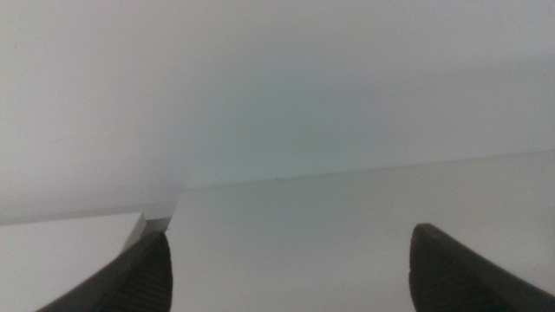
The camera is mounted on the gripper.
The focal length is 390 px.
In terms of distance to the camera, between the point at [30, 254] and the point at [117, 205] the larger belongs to the point at [117, 205].
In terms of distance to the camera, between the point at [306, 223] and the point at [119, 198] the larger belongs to the point at [119, 198].
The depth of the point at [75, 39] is 0.588 metres.
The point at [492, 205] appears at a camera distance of 0.554 metres.
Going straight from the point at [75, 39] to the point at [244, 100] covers 0.266 metres.
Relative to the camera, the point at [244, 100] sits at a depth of 0.632 metres.
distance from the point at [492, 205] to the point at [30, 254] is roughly 0.671 metres
